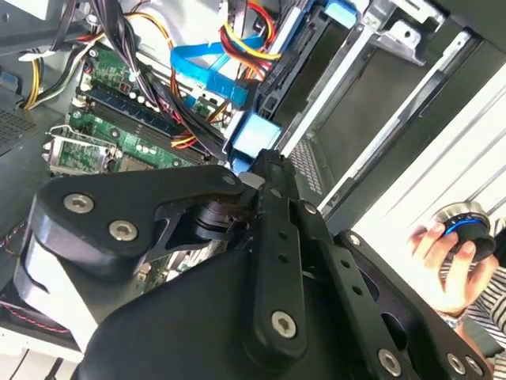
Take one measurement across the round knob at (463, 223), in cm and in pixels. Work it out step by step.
True size ~ 7.6 cm
Edges: (453, 203), (481, 259)
Size in pixels = sqrt((481 - 453)**2 + (259 - 203)**2) = 63 px
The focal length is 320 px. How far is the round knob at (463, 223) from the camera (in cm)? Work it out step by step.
Distance = focal length * true size / size in pixels = 320 * 7.6 / 63 = 38.6 cm
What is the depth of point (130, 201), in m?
0.08
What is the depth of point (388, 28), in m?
0.17
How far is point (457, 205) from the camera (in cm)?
40.5
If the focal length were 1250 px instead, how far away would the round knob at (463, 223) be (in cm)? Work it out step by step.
Distance = focal length * true size / size in pixels = 1250 * 7.6 / 63 = 150.8 cm
